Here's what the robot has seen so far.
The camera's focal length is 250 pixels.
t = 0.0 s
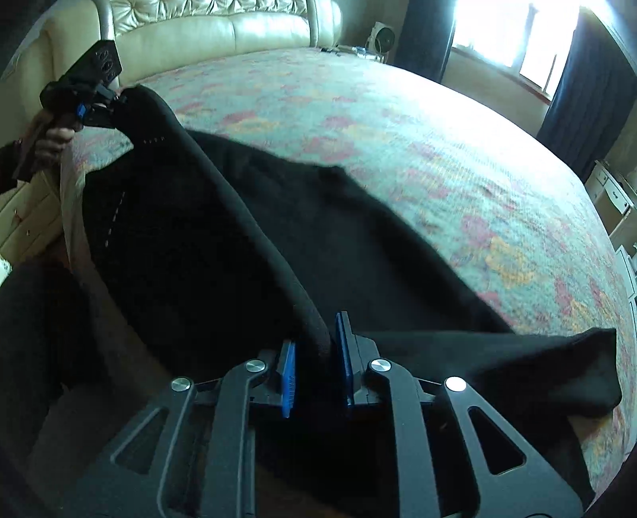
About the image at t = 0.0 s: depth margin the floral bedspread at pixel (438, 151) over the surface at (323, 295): 0.207 m.
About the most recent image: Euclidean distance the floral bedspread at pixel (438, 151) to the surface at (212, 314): 0.425 m.
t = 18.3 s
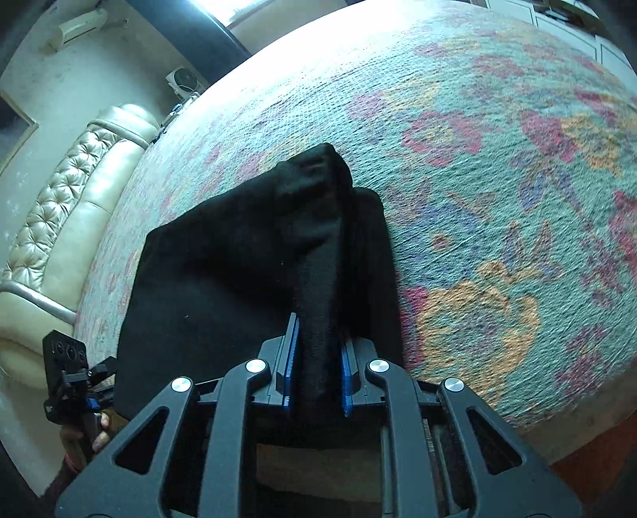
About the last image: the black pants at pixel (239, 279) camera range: 0.175 m.
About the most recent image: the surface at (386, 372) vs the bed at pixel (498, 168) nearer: The surface at (386, 372).
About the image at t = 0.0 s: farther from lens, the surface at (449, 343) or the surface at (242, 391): The surface at (449, 343).
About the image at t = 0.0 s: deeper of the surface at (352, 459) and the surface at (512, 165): The surface at (512, 165).
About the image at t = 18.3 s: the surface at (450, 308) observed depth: 0.122 m.
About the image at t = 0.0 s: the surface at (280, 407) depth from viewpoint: 0.059 m.
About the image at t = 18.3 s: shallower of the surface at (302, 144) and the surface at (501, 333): The surface at (501, 333).
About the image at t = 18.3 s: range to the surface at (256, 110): 0.441 m.
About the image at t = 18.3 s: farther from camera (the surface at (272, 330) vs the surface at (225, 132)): The surface at (225, 132).
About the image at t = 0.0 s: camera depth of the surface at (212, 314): 0.143 m.
